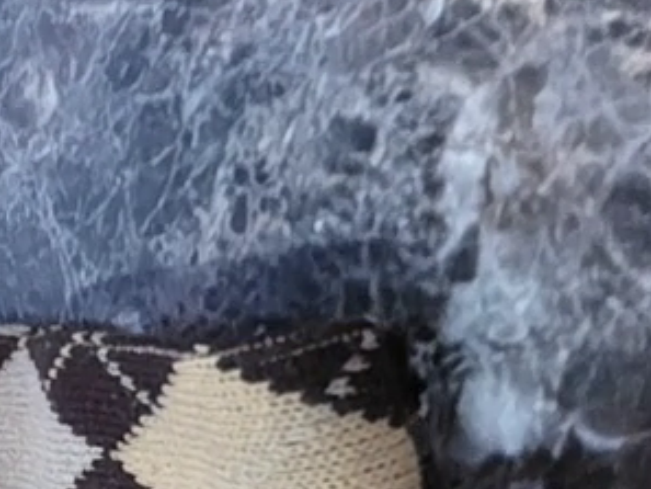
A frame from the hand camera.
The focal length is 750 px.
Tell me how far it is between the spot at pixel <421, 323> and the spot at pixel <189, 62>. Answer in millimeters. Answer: That's roughly 58 mm.
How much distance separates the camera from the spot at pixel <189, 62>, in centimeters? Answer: 11.6 cm or so.
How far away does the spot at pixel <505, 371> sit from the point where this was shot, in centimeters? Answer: Approximately 8.2 cm.
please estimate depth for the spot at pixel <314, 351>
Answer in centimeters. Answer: It's roughly 8.5 cm from the lens.
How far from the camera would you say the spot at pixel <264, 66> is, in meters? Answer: I'd say 0.106 m.
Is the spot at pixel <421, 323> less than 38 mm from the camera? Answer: nope
